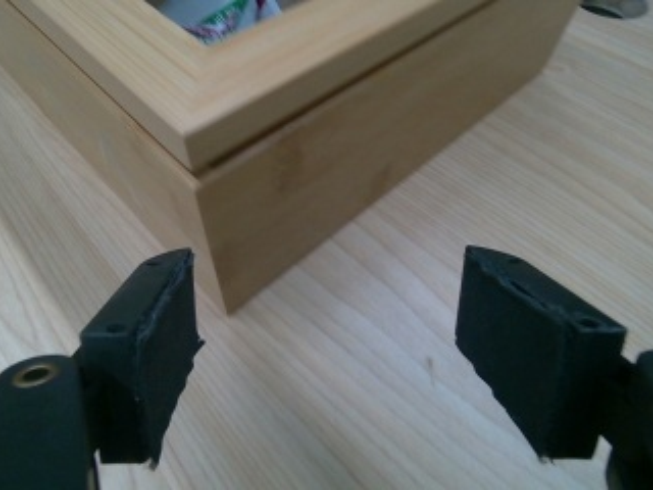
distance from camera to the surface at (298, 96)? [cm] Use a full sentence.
The distance from the camera to the surface at (298, 96) comes out to 11.2 cm.
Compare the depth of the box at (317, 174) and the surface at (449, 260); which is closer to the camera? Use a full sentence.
Between the box at (317, 174) and the surface at (449, 260), the lens is nearest to the box at (317, 174).
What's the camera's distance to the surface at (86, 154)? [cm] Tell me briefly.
The depth of the surface at (86, 154) is 19.3 cm.
